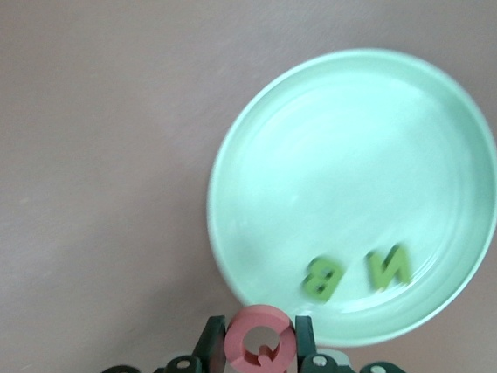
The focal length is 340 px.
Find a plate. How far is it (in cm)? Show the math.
Position in the image: (362, 156)
Endpoints: (230, 127), (480, 260)
Apparent span = √((480 − 230)² + (260 − 127)²) = 283 px
Physical span ≈ 19.5 cm
Distance from the camera = focal length × physical span / apparent span = 340 × 19.5 / 283 = 23.4 cm
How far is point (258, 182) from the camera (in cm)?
23.5
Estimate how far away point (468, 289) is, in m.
0.273
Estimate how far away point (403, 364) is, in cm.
28.0
